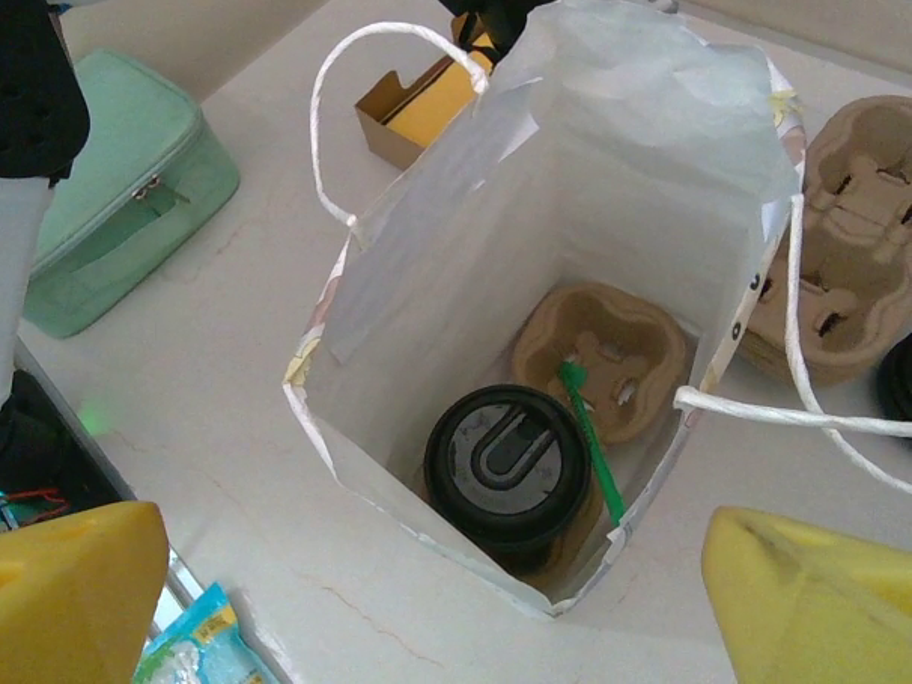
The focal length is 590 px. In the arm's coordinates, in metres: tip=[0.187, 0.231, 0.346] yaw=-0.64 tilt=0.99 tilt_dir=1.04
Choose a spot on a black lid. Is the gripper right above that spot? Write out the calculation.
Black lid: at (509, 460)
Going straight down, the gripper lands at: (519, 625)
Error right in the picture ≈ 0.004 m
Error up in the picture ≈ 0.072 m
Picture right, in the arm's axes = (cos(yaw), sin(yaw)) = (cos(-0.64), sin(-0.64)) = (0.802, -0.597)
Picture up, in the arm's axes = (-sin(yaw), cos(yaw)) = (0.597, 0.802)
Move = error right × picture right + error up × picture up = 0.004 × (0.802, -0.597) + 0.072 × (0.597, 0.802) = (0.046, 0.055) m
Goal = tip + move = (0.187, 0.231) + (0.046, 0.055) = (0.233, 0.286) m
Length of the move = √(0.046² + 0.055²) = 0.072 m
Lined up (within 0.02 m)? 0.072 ≥ 0.02, so no
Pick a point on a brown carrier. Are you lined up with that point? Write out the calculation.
Brown carrier: at (619, 339)
Going straight down, the gripper lands at: (519, 625)
Error right in the picture ≈ 0.087 m
Error up in the picture ≈ 0.187 m
Picture right, in the arm's axes = (cos(yaw), sin(yaw)) = (cos(-0.64), sin(-0.64)) = (0.802, -0.597)
Picture up, in the arm's axes = (-sin(yaw), cos(yaw)) = (0.597, 0.802)
Move = error right × picture right + error up × picture up = 0.087 × (0.802, -0.597) + 0.187 × (0.597, 0.802) = (0.181, 0.098) m
Goal = tip + move = (0.187, 0.231) + (0.181, 0.098) = (0.368, 0.329) m
Length of the move = √(0.181² + 0.098²) = 0.206 m
Lined up (within 0.02 m)? 0.206 ≥ 0.02, so no
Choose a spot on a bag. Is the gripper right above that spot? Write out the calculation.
Bag: at (402, 262)
Going straight down, the gripper lands at: (519, 625)
Error right in the picture ≈ -0.033 m
Error up in the picture ≈ 0.129 m
Picture right, in the arm's axes = (cos(yaw), sin(yaw)) = (cos(-0.64), sin(-0.64)) = (0.802, -0.597)
Picture up, in the arm's axes = (-sin(yaw), cos(yaw)) = (0.597, 0.802)
Move = error right × picture right + error up × picture up = -0.033 × (0.802, -0.597) + 0.129 × (0.597, 0.802) = (0.051, 0.123) m
Goal = tip + move = (0.187, 0.231) + (0.051, 0.123) = (0.238, 0.354) m
Length of the move = √(0.051² + 0.123²) = 0.133 m
Lined up (within 0.02 m)? 0.133 ≥ 0.02, so no
